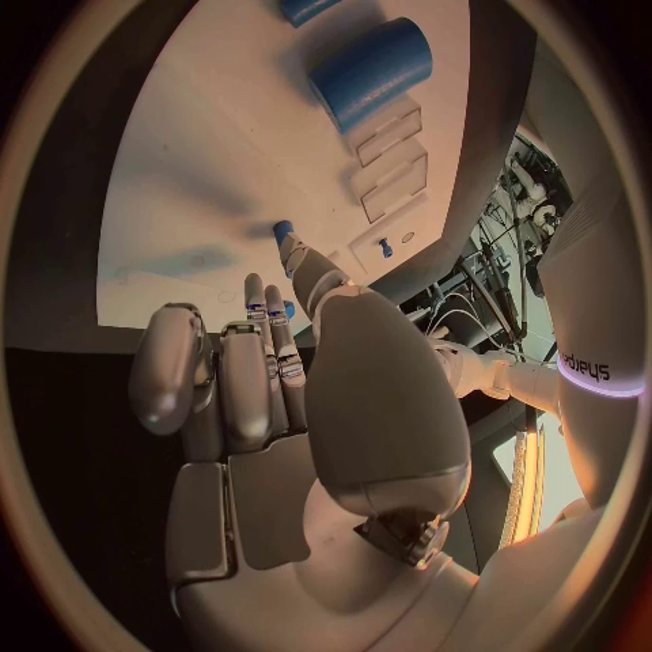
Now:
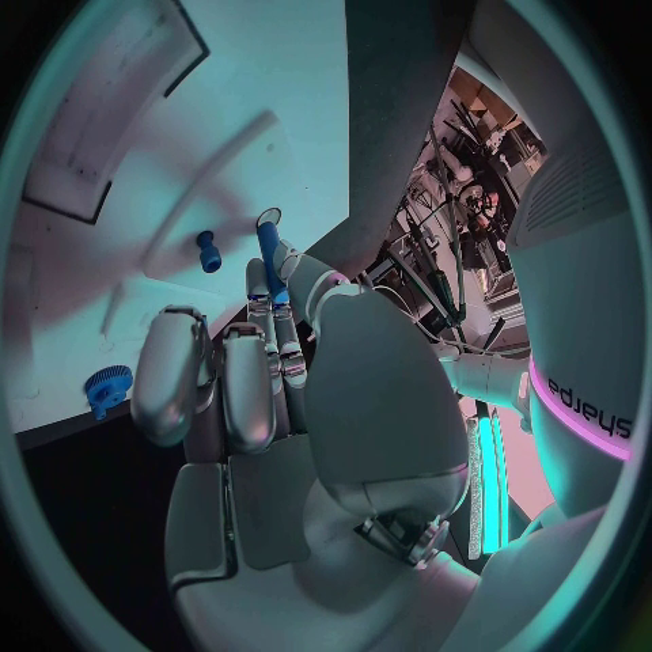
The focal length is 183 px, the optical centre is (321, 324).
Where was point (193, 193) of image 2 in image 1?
[387, 220]
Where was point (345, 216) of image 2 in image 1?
[438, 237]
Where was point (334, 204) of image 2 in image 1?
[434, 230]
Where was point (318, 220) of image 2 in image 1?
[424, 239]
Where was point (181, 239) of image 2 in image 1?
[373, 238]
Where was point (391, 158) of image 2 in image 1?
[469, 203]
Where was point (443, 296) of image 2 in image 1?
[508, 312]
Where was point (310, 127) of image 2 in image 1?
[435, 197]
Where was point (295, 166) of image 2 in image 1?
[425, 213]
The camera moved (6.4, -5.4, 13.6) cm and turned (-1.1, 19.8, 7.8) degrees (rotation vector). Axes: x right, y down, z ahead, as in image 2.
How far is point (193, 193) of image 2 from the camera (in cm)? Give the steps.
In image 1: (387, 220)
Lens distortion: too large to triangulate
Depth by eye ≈ 7.6 cm
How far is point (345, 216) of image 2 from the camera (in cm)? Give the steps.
In image 1: (438, 237)
Lens distortion: too large to triangulate
Depth by eye ≈ 22.8 cm
